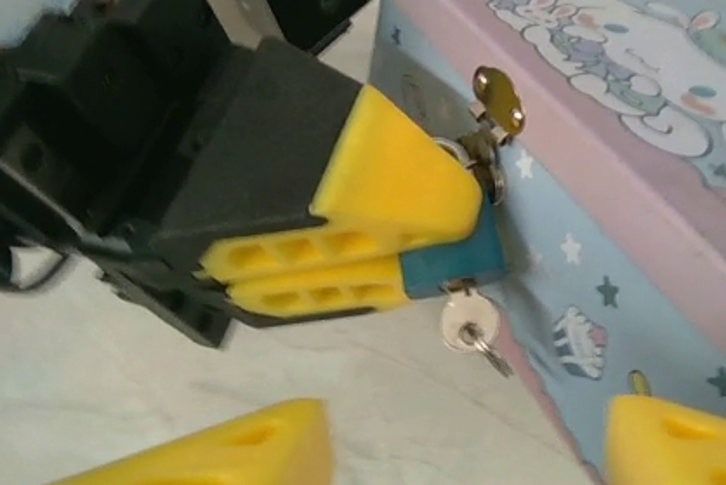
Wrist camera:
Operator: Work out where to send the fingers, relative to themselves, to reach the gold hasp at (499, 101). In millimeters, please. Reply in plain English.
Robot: 9 mm right, 15 mm up and 90 mm forward to reach the gold hasp at (499, 101).
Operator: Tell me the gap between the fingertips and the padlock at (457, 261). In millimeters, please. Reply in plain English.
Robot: Distance is 69 mm.
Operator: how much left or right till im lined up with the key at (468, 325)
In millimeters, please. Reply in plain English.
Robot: That's 1 mm right.
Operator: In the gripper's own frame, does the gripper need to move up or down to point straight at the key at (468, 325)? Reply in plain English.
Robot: To aim directly at the key at (468, 325), the end effector must shift, in its own frame, down.
